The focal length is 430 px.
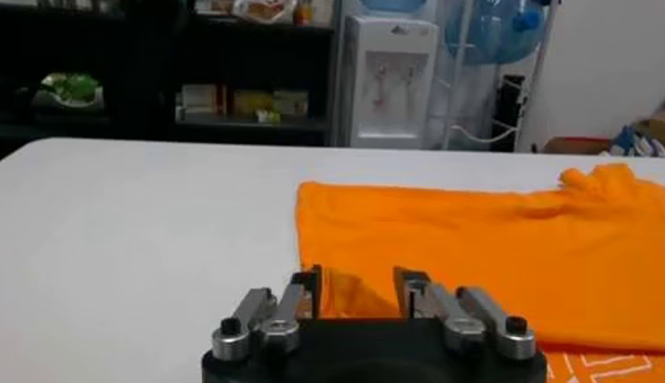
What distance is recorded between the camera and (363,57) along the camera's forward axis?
4.986 ft

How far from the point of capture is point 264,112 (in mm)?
1720

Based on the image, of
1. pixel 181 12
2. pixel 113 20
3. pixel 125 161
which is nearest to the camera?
pixel 125 161

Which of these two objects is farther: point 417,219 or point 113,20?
point 113,20

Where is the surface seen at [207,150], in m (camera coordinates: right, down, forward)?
(-0.156, -0.052, 0.540)

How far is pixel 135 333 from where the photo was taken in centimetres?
26.9

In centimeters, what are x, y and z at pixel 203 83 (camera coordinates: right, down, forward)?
(-53.1, -44.7, 177.0)

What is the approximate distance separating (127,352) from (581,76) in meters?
2.35

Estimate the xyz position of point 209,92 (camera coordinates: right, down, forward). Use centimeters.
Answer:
(-50.5, -40.6, 175.8)

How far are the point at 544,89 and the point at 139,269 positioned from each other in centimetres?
219.3

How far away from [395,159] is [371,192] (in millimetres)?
119

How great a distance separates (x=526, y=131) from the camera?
215.7 cm

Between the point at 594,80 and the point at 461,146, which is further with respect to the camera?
the point at 594,80

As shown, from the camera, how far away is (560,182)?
52.2cm

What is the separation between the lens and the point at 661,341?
276 millimetres

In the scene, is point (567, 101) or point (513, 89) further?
point (567, 101)

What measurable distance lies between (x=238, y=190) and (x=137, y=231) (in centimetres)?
11.1

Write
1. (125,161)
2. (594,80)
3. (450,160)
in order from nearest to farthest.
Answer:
(125,161) < (450,160) < (594,80)

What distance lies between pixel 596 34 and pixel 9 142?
229.9 cm

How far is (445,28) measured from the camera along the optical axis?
1732mm

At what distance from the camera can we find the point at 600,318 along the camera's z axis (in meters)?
0.30

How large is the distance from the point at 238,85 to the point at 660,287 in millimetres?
1679

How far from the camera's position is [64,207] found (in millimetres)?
395
